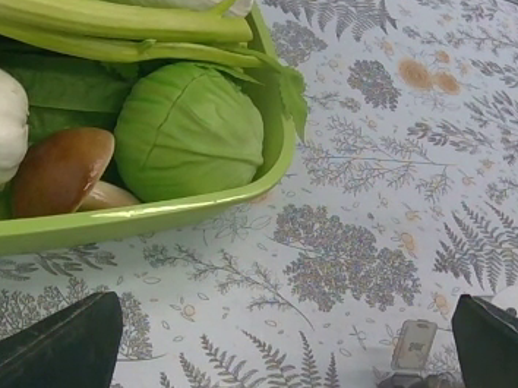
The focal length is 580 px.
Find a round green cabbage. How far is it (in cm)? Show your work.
Pixel: (189, 132)
Endpoints: (116, 139), (260, 118)
Size in pixels = sqrt((260 - 116)^2 + (139 - 118)^2) = 146 px
Actual size ≈ 9.3 cm
Depth = focal length * actual size / size in pixels = 580 * 9.3 / 146 = 36.9 cm
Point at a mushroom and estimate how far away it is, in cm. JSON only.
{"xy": [62, 169], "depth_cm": 32.1}
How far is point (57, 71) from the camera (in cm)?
35.2
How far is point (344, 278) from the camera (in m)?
0.446
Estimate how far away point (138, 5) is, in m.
0.340
